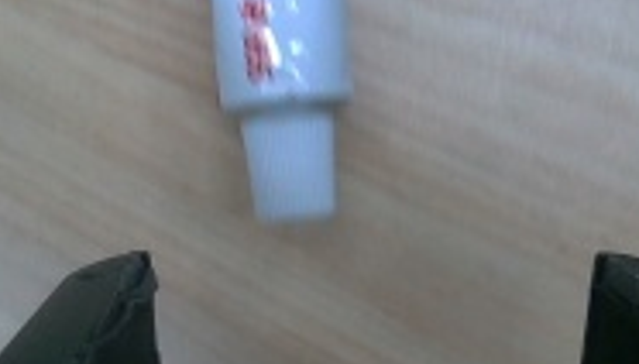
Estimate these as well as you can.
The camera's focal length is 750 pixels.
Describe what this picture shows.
A blurry close-up shows part of a white tube with red markings and a ribbed cap on a light wood-grain surface, with dark gripper fingers at the lower corners.

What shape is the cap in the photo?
The cap is roughly cylindrical, narrowing slightly toward its end.

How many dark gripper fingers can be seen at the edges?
Two dark gripper fingers can be seen.

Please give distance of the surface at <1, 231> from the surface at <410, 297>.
2.9 inches.

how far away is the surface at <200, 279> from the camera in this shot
5.3 inches.

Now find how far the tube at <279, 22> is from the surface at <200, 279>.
1.9 inches.

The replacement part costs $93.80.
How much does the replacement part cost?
The replacement part costs $93.80.

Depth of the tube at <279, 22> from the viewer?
4.4 inches.

